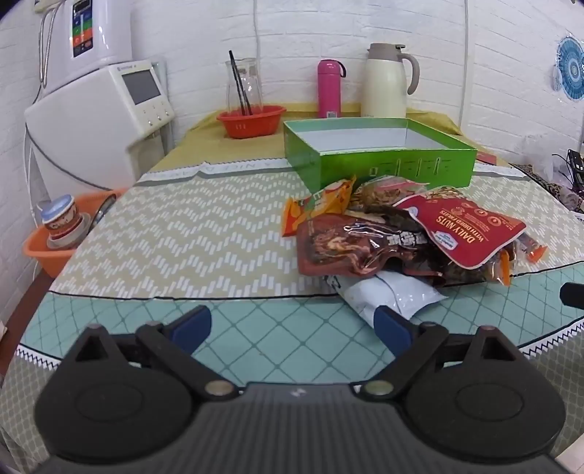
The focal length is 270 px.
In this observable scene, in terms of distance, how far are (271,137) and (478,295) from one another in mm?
572

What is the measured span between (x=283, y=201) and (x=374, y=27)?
66.8cm

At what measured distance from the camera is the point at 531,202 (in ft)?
1.192

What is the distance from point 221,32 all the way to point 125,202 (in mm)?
583

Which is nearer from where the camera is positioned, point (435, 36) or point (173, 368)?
point (173, 368)

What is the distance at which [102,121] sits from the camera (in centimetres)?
49.9

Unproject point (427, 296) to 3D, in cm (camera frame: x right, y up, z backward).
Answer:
(10.2, -4.4, -19.9)

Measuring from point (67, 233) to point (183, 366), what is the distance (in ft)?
2.197

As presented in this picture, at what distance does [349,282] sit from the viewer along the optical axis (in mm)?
205

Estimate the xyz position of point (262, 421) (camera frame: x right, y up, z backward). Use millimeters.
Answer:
(-8, -38, -48)

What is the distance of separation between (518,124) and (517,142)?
76 millimetres

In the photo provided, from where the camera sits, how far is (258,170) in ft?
1.499

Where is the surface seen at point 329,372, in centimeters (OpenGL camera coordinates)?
(2.0, -8.9, -17.2)

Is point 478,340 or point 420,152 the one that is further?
point 420,152

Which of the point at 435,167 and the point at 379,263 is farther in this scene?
the point at 435,167

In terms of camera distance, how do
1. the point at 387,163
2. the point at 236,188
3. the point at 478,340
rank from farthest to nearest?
1. the point at 236,188
2. the point at 387,163
3. the point at 478,340

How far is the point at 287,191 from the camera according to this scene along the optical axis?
0.385 m

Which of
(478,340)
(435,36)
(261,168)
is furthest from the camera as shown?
(435,36)

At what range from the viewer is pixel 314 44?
2.072ft

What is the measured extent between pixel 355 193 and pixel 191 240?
204 mm

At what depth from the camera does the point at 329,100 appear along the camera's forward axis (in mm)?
670

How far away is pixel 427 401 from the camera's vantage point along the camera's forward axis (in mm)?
50

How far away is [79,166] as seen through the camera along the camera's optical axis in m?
0.559
